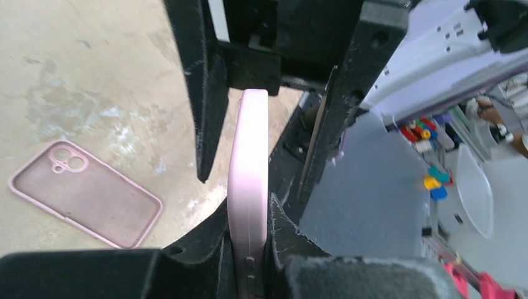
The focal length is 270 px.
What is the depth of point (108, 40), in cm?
40.0
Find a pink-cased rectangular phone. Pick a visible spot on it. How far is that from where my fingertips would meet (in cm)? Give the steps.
Where the fingertips would meet: at (253, 195), depth ~ 14.8 cm
Pink-cased rectangular phone: at (65, 180), depth ~ 31.0 cm
Ahead = object depth - fingertip depth = 31.0 - 14.8 = 16.2 cm
Right of the fingertips ~ -23.0 cm
Down from the fingertips ~ 1.0 cm
Straight-line distance = sqrt(ahead**2 + right**2 + down**2) = sqrt(16.2**2 + (-23.0)**2 + 1.0**2) = 28.2 cm
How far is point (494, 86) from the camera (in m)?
0.634
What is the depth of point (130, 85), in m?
0.397
